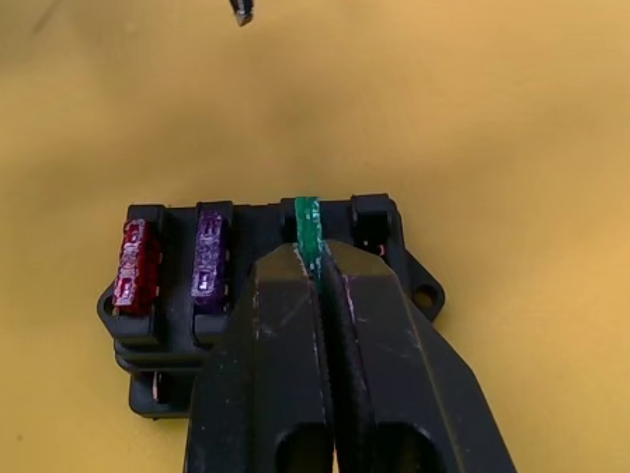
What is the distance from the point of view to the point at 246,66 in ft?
0.53

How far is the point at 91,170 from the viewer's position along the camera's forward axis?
15.0 centimetres

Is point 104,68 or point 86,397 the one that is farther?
point 104,68

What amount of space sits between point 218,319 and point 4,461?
2.40 inches

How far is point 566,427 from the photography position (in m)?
0.12

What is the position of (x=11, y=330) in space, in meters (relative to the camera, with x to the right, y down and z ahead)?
(-0.075, 0.023, 0.131)

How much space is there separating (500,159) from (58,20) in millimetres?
148

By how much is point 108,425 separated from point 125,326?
3.0 centimetres

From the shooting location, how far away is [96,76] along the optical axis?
165 mm

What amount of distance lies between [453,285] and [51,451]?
0.320ft

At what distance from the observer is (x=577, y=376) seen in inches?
4.74

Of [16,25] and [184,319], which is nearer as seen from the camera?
[184,319]

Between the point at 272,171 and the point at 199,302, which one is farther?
the point at 272,171

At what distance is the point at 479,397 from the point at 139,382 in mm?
80

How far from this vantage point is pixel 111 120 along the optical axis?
15.8 cm

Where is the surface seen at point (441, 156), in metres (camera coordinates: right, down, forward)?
(0.032, -0.021, 0.144)

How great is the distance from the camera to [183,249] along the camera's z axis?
0.12 metres

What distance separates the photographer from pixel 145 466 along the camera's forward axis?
11.8 centimetres

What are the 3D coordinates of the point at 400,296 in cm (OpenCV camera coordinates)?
(1.1, 0.8, 7.4)

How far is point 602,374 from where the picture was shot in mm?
120
